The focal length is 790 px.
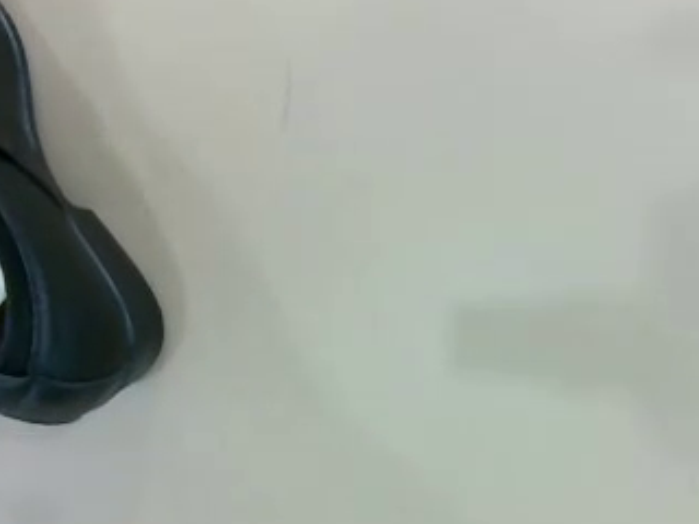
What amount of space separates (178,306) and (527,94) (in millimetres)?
172

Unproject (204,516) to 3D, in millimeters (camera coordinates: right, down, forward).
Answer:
(-69, 115, 350)

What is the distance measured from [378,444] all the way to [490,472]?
1.88 inches

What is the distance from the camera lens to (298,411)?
332 mm

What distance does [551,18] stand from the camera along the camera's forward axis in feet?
0.956

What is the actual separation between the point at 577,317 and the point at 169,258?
0.175 metres

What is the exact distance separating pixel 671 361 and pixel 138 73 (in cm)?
25.6

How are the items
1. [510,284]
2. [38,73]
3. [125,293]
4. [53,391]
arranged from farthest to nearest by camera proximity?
[38,73] → [125,293] → [510,284] → [53,391]

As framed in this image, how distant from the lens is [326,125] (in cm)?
32.0

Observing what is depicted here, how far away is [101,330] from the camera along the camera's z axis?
0.301m

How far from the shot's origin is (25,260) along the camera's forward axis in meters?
0.275

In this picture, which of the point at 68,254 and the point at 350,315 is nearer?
the point at 68,254

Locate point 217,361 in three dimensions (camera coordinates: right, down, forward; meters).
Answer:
(-0.058, 0.042, 0.341)

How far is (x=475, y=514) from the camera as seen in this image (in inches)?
12.34

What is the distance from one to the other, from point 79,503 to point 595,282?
0.874ft

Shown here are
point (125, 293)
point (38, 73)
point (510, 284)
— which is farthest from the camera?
point (38, 73)

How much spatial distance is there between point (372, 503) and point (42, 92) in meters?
0.244

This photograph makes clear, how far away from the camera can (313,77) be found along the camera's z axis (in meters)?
0.320

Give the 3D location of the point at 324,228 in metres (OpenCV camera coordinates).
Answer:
(-0.010, -0.014, 0.323)

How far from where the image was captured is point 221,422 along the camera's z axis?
1.125ft

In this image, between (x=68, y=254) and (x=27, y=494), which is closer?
(x=68, y=254)

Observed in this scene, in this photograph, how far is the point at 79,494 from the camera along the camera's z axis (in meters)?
0.369

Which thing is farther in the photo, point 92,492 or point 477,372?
point 92,492
